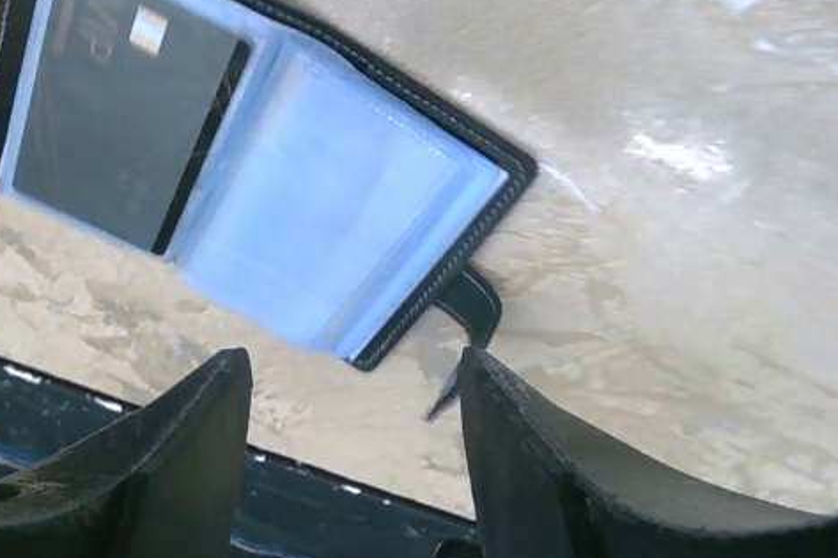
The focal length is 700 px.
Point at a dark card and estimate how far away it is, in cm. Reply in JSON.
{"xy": [137, 75], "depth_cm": 20.5}
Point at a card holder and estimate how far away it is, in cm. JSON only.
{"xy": [163, 107], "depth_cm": 20.8}
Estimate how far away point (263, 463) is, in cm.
30.8
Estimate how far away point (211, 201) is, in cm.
22.3
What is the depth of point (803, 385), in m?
0.222
